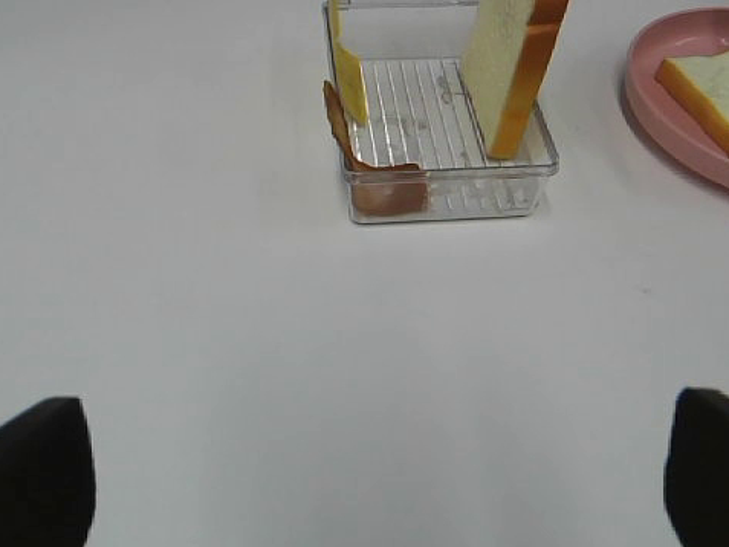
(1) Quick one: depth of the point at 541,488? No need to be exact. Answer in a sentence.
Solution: The range from the camera to the point at 541,488 is 38 cm.
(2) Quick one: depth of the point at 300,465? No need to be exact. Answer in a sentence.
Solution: The range from the camera to the point at 300,465 is 38 cm.
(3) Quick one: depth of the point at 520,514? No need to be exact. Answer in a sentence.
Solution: The range from the camera to the point at 520,514 is 37 cm.
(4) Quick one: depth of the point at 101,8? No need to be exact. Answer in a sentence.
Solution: The range from the camera to the point at 101,8 is 61 cm.
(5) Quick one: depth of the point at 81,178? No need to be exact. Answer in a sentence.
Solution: The range from the camera to the point at 81,178 is 50 cm.
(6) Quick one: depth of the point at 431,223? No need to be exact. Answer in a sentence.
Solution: The range from the camera to the point at 431,223 is 48 cm.
